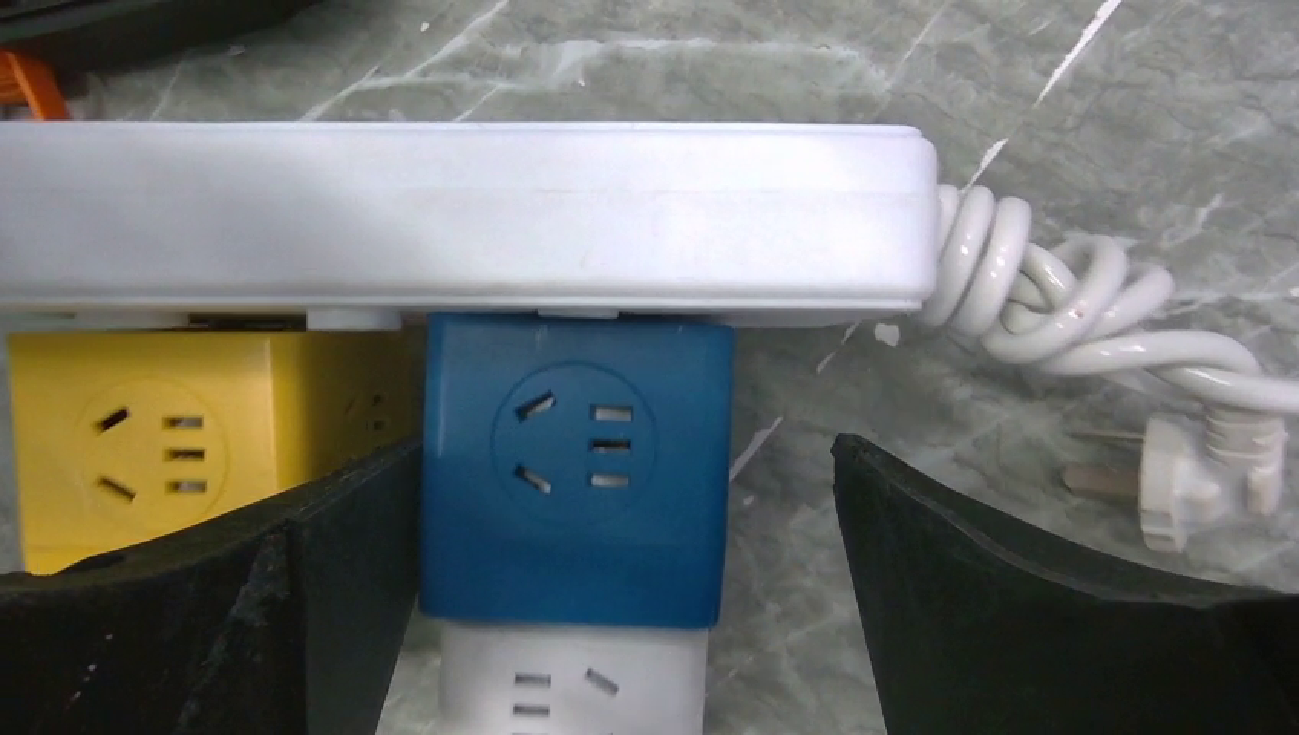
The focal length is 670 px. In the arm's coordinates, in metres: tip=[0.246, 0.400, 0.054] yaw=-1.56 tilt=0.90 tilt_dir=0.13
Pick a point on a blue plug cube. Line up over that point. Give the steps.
Blue plug cube: pixel (575, 466)
Where the gripper would land: (635, 447)
Gap right in the picture ≈ -0.005 m
Gap up in the picture ≈ -0.001 m
Picture right, in the arm's axes = (cos(yaw), sin(yaw)) = (cos(-1.56), sin(-1.56)) = (0.011, -1.000)
Picture up, in the arm's axes = (-sin(yaw), cos(yaw)) = (1.000, 0.011)
Move = gap right × picture right + gap up × picture up = -0.005 × (0.011, -1.000) + (-0.001) × (1.000, 0.011) = (-0.001, 0.005) m
Target = tip + move = (0.246, 0.400) + (-0.001, 0.005) = (0.245, 0.405) m
Distance to move = √((-0.001)² + 0.005²) = 0.005 m
Lined up to begin with (within 0.02 m)? 0.005 < 0.02, so yes
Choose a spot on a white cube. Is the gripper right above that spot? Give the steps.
White cube: pixel (575, 672)
Where the gripper would land: (635, 447)
Gap right in the picture ≈ -0.006 m
Gap up in the picture ≈ -0.041 m
Picture right, in the arm's axes = (cos(yaw), sin(yaw)) = (cos(-1.56), sin(-1.56)) = (0.011, -1.000)
Picture up, in the arm's axes = (-sin(yaw), cos(yaw)) = (1.000, 0.011)
Move = gap right × picture right + gap up × picture up = -0.006 × (0.011, -1.000) + (-0.041) × (1.000, 0.011) = (-0.041, 0.006) m
Target = tip + move = (0.246, 0.400) + (-0.041, 0.006) = (0.205, 0.406) m
Distance to move = √((-0.041)² + 0.006²) = 0.041 m
Lined up (within 0.02 m)? 0.041 ≥ 0.02, so no
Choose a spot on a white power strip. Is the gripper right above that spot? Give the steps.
White power strip: pixel (458, 215)
Where the gripper would land: (635, 447)
Gap right in the picture ≈ -0.022 m
Gap up in the picture ≈ 0.042 m
Picture right, in the arm's axes = (cos(yaw), sin(yaw)) = (cos(-1.56), sin(-1.56)) = (0.011, -1.000)
Picture up, in the arm's axes = (-sin(yaw), cos(yaw)) = (1.000, 0.011)
Move = gap right × picture right + gap up × picture up = -0.022 × (0.011, -1.000) + 0.042 × (1.000, 0.011) = (0.042, 0.022) m
Target = tip + move = (0.246, 0.400) + (0.042, 0.022) = (0.288, 0.422) m
Distance to move = √(0.042² + 0.022²) = 0.047 m
Lined up (within 0.02 m)? 0.047 ≥ 0.02, so no
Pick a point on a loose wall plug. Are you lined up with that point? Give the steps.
Loose wall plug: pixel (1186, 473)
Where the gripper would land: (635, 447)
Gap right in the picture ≈ 0.119 m
Gap up in the picture ≈ -0.005 m
Picture right, in the arm's axes = (cos(yaw), sin(yaw)) = (cos(-1.56), sin(-1.56)) = (0.011, -1.000)
Picture up, in the arm's axes = (-sin(yaw), cos(yaw)) = (1.000, 0.011)
Move = gap right × picture right + gap up × picture up = 0.119 × (0.011, -1.000) + (-0.005) × (1.000, 0.011) = (-0.004, -0.119) m
Target = tip + move = (0.246, 0.400) + (-0.004, -0.119) = (0.242, 0.281) m
Distance to move = √((-0.004)² + (-0.119)²) = 0.119 m
Lined up (within 0.02 m)? 0.119 ≥ 0.02, so no
